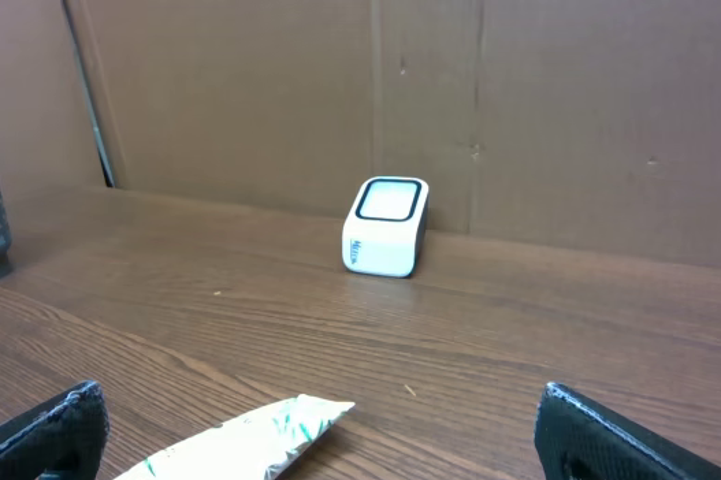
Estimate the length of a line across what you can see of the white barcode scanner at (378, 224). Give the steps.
Actual size ≈ 9.3 cm
Edge pixels: (347, 220), (424, 230)
Size in the image = √((424 - 347)² + (230 - 220)²) = 78 px
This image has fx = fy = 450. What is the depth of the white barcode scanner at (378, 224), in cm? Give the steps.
Distance from the camera = focal length · actual size / size in the image = 450 · 9.3 / 78 = 53.7 cm
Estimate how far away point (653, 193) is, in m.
0.504
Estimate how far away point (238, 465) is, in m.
0.266
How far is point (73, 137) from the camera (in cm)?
103.3
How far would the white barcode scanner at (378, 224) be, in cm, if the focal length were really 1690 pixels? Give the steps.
Distance from the camera = focal length · actual size / size in the image = 1690 · 9.3 / 78 = 201.5 cm
